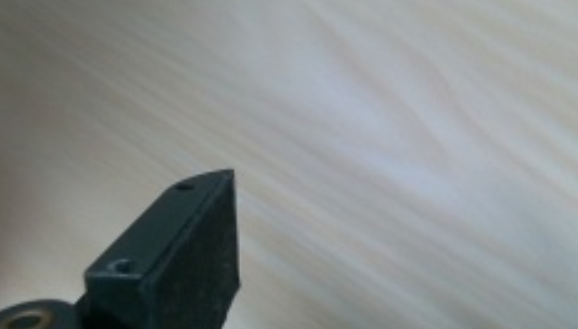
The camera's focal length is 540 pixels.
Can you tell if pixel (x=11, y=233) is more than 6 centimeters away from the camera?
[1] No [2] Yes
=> 2
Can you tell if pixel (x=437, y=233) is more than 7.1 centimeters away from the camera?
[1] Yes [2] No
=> 1
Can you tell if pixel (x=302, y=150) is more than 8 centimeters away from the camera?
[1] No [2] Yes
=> 2
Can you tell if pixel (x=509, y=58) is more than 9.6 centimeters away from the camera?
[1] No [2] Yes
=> 2
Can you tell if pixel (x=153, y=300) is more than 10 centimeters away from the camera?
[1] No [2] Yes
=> 1
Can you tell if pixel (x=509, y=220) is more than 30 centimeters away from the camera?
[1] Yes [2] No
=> 2
